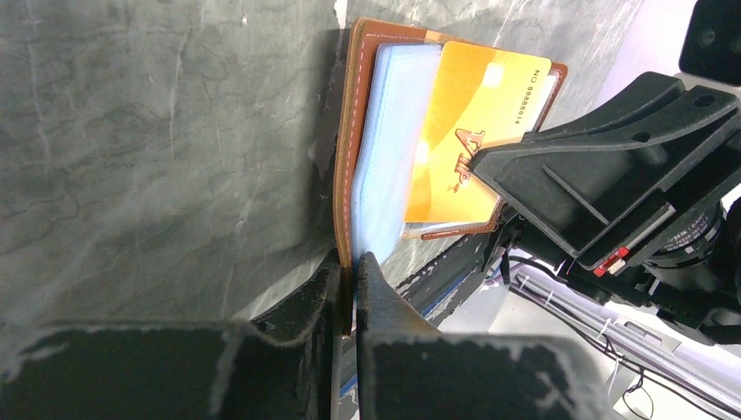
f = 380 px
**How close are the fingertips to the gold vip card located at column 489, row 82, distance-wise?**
approx 90 millimetres

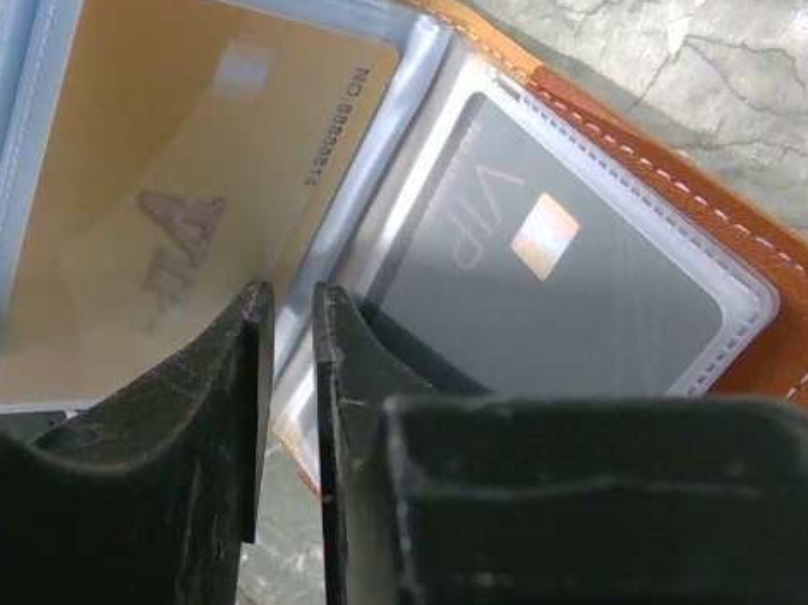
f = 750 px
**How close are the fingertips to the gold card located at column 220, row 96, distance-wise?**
approx 48 millimetres

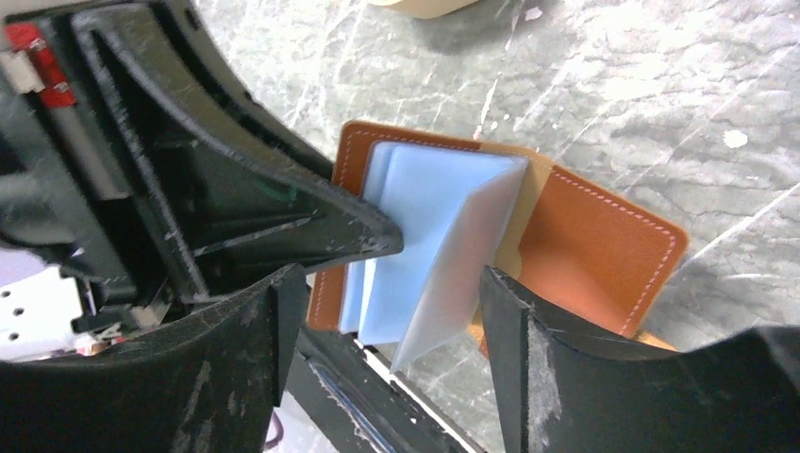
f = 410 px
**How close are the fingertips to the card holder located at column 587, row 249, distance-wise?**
approx 76 millimetres

